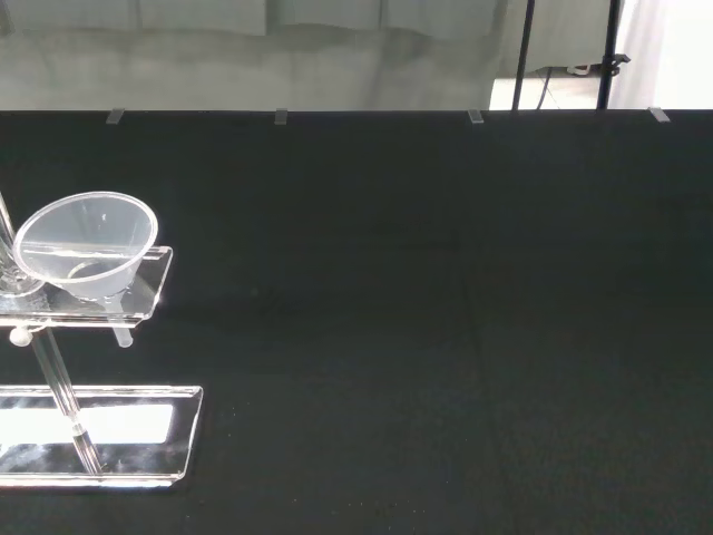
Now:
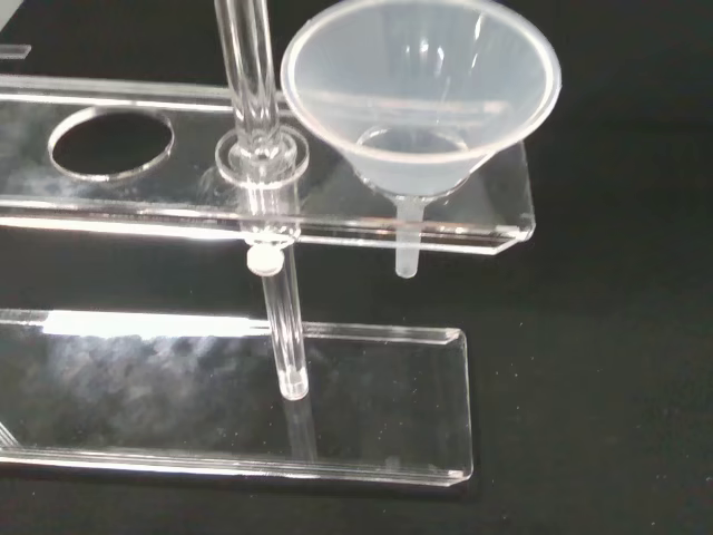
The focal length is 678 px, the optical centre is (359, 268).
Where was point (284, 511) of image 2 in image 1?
[59, 504]
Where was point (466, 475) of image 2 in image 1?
[180, 476]
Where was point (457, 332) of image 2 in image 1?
[198, 388]
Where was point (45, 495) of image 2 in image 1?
out of view
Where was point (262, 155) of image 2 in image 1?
[19, 279]
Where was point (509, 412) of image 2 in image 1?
[223, 437]
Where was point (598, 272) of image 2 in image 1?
[308, 346]
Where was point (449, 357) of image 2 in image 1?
[190, 404]
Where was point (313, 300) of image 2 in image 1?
[108, 371]
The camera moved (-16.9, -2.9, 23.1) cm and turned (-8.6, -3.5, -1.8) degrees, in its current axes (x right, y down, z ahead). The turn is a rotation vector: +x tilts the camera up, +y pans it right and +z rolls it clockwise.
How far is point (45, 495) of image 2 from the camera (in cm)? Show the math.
Same point in image 1: out of view, so can't triangulate
Depth by eye ≈ 35.7 cm
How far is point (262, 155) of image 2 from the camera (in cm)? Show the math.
Same point in image 1: (19, 279)
Lens distortion: small
Without the rotation = (19, 279) rotated by (8.6, 3.5, 1.8) degrees = (68, 168)
Disparity in x = 68 - 262 = -194 px
Pixels from centre = 68 - 359 = -291 px
Depth = (focal length × move right - pixels from centre × move ahead) / disparity = (678 × (-16.9) - (-291) × 23.1) / (-194) = (-11458.2 - (-6722.1)) / (-194) = -4736.1 / (-194) = 24.4 cm
